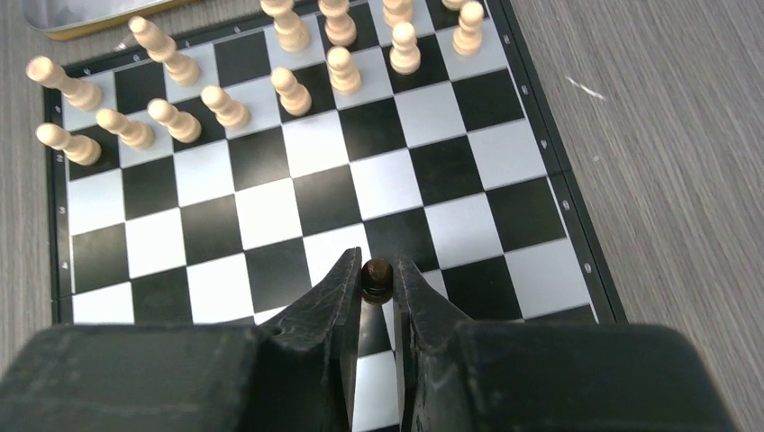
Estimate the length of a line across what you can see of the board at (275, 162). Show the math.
Real span ≈ 28.7 cm
Edge pixels: (49, 163), (567, 161)
Apparent span = √((567 − 49)² + (163 − 161)²) = 518 px
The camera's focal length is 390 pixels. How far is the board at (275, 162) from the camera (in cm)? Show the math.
Depth = focal length × real span / apparent span = 390 × 28.7 / 518 = 21.6 cm
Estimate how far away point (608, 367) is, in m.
0.032
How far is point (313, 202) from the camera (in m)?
0.202
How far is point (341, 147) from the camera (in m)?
0.207
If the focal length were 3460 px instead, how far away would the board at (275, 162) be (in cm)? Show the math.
Depth = focal length × real span / apparent span = 3460 × 28.7 / 518 = 191.7 cm
